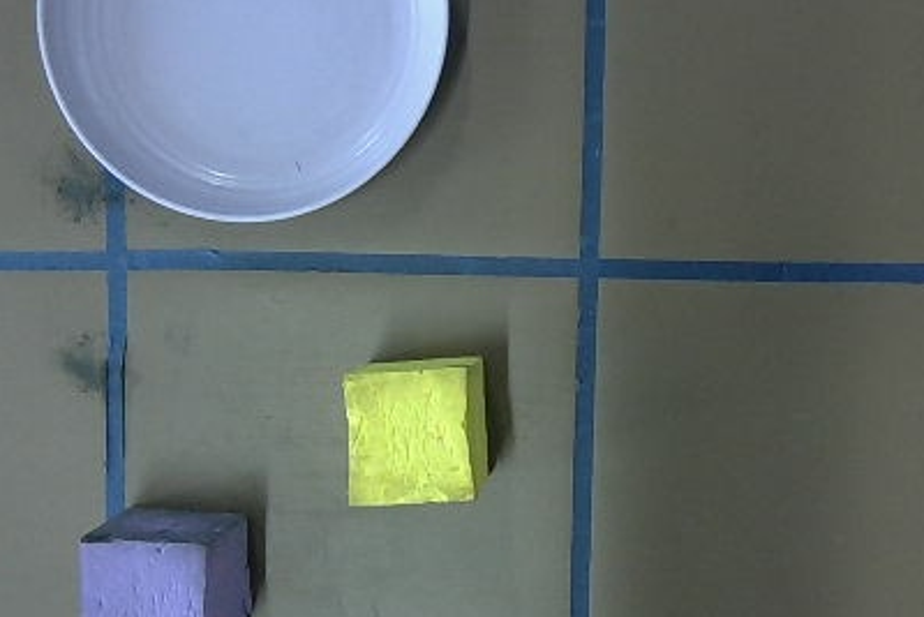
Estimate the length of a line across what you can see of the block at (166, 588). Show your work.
Physical span ≈ 7.7 cm
Edge pixels: (82, 588), (248, 588)
Span in pixels = 248 − 82 = 166 px
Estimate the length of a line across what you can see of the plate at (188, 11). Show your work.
Physical span ≈ 19.7 cm
Edge pixels: (38, 11), (446, 11)
Span in pixels = 446 − 38 = 408 px
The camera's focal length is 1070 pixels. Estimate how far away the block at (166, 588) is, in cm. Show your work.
Depth = focal length × physical span ÷ span in pixels = 1070 × 7.7 ÷ 166 = 49.6 cm
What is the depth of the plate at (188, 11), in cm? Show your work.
Depth = focal length × physical span ÷ span in pixels = 1070 × 19.7 ÷ 408 = 51.7 cm
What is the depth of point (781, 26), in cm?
52.9
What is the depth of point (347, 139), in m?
0.533
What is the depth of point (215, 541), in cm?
50.8
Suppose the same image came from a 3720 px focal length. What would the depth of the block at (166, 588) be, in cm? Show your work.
Depth = focal length × physical span ÷ span in pixels = 3720 × 7.7 ÷ 166 = 172.6 cm
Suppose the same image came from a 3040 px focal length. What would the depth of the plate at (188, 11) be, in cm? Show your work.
Depth = focal length × physical span ÷ span in pixels = 3040 × 19.7 ÷ 408 = 146.8 cm
